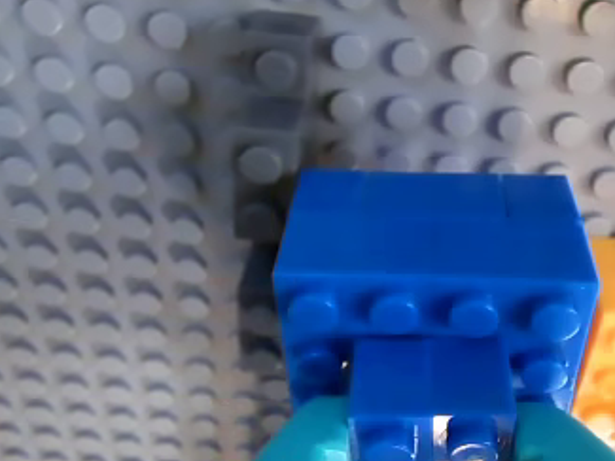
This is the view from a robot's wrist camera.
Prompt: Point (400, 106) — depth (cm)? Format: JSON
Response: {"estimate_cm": 9}

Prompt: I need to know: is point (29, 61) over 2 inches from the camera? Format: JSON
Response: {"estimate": true}

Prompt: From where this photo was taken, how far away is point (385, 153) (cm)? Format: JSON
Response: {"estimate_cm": 9}

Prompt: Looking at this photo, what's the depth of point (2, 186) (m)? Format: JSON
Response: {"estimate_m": 0.10}

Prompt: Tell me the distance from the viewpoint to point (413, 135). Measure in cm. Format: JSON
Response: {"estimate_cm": 9}

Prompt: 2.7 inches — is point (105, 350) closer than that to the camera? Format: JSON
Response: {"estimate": false}

